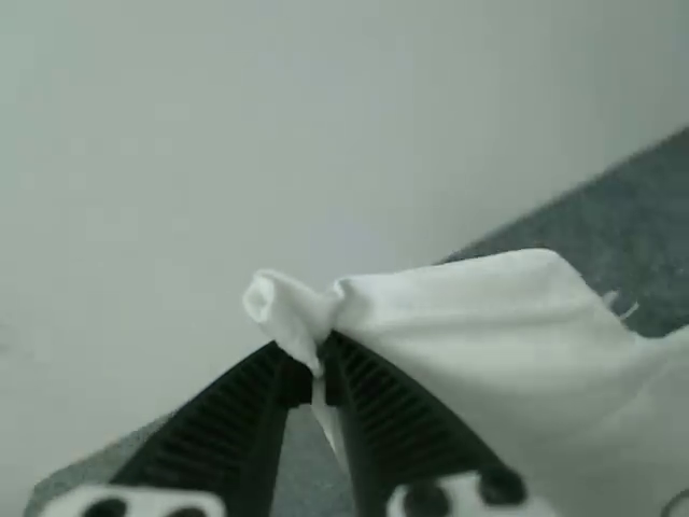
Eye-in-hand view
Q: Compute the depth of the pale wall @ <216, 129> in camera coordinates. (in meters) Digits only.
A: 0.436
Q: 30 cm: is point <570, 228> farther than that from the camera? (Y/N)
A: Y
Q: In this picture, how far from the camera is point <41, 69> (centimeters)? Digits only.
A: 38.3
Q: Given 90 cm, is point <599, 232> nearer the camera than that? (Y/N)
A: Y
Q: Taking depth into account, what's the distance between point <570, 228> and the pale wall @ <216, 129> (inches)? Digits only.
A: 15.2
